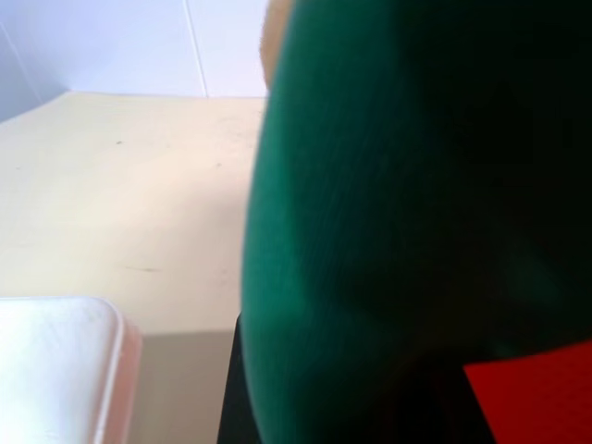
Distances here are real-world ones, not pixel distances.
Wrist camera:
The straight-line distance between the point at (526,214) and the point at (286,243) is 3.2 cm.
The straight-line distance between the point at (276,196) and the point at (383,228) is 1.5 cm.
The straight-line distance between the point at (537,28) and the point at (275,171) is 3.5 cm.
